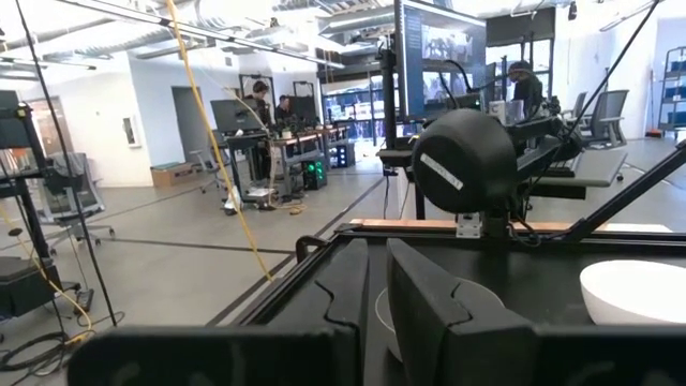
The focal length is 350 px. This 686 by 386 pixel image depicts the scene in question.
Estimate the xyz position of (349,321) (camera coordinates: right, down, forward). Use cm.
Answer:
(0.1, 2.2, 6.1)

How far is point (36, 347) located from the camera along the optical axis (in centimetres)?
216.6

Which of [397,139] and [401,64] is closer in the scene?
[401,64]

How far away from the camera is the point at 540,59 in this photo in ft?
18.050

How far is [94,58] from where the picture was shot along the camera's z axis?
19.779ft

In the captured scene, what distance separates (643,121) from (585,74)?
1239mm

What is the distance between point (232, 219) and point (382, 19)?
4182 millimetres

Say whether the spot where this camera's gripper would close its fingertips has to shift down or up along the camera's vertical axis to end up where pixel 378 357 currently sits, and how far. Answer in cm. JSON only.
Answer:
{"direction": "down", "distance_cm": 19.3}

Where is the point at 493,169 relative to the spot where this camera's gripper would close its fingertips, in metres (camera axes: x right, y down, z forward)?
(0.187, -0.054, 0.352)

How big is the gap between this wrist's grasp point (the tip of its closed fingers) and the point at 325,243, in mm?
719

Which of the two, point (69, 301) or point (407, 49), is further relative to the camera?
point (69, 301)

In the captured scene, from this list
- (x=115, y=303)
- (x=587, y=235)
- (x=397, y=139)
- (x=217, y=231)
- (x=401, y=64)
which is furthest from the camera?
(x=217, y=231)

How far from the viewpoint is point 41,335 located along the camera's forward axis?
2.303 meters

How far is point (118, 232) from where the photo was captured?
4649 millimetres

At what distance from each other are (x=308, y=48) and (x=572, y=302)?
252.78 inches

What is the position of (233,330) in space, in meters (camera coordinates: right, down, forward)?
(-0.012, 0.014, 0.036)

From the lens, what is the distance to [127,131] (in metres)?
6.584

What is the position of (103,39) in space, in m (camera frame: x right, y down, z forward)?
(-4.051, -2.628, 5.725)

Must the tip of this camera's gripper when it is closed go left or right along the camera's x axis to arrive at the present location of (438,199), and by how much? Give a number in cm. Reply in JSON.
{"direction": "right", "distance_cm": 12.8}

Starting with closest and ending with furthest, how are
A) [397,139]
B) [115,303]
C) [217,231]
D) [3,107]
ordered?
[397,139], [3,107], [115,303], [217,231]

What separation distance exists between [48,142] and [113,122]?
1.742 meters

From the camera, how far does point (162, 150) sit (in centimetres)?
683.1

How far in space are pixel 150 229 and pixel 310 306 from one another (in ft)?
17.057

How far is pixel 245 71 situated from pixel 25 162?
14.331ft

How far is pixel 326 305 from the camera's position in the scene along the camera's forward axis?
65 mm

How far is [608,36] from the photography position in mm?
5334

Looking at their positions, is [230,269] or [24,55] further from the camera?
[24,55]
